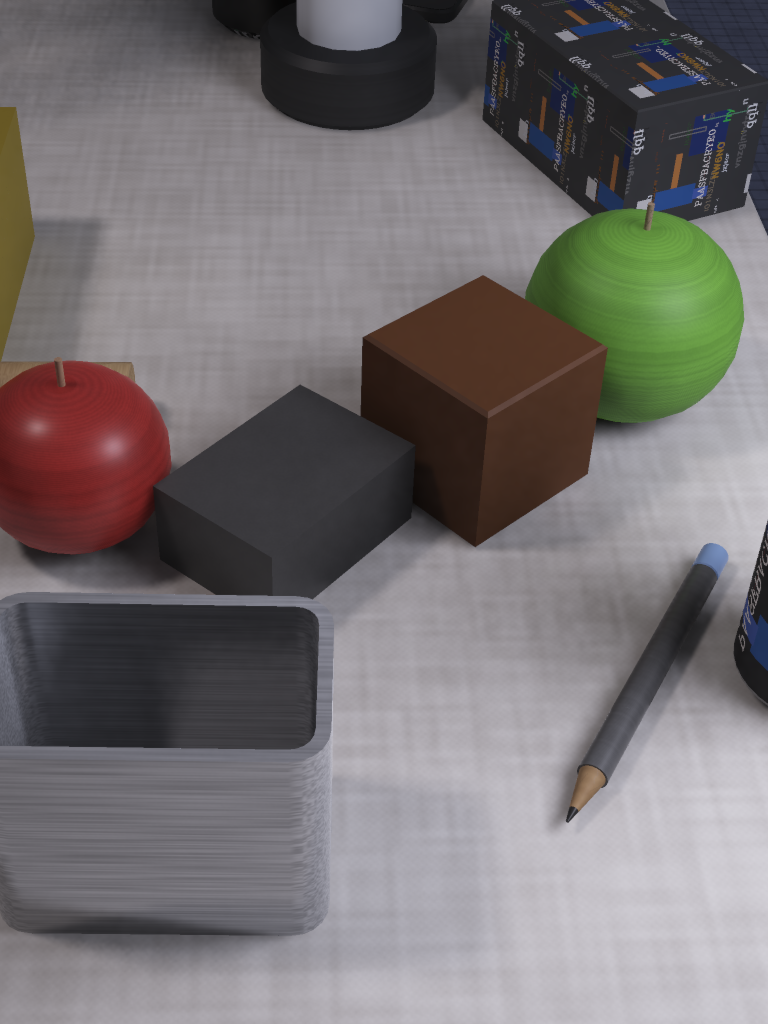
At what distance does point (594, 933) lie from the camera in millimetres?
406

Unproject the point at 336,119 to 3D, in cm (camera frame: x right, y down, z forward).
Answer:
(-2.3, -19.4, 73.6)

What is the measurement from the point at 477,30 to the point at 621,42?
17.3 cm

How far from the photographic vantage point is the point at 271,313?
622 mm

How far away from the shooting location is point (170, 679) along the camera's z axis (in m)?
0.411

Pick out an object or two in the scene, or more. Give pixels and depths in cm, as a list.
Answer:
- box [623,105]: 64.0 cm
- pen [647,677]: 46.4 cm

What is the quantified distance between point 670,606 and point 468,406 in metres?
0.094

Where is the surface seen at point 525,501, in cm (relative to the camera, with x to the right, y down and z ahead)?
(5.0, -0.4, 52.6)

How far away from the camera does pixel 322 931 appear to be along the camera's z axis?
0.404 metres

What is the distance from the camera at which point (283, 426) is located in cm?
51.3

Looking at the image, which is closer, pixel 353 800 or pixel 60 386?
pixel 353 800

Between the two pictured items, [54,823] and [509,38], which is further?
[509,38]

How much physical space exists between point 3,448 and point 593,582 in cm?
20.0

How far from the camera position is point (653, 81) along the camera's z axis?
0.653 meters

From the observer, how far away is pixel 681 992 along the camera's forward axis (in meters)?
0.394

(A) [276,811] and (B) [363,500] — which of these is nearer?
(A) [276,811]

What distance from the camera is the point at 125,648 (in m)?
0.402

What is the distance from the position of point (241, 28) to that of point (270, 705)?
507 millimetres
